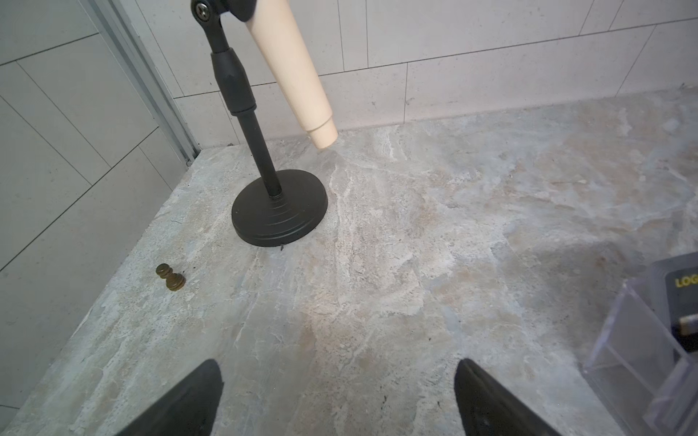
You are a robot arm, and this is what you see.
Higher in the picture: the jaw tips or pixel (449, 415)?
The jaw tips.
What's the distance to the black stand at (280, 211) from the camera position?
0.270 meters.
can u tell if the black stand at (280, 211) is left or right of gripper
Left.
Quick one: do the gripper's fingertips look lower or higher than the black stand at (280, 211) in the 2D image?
Lower.
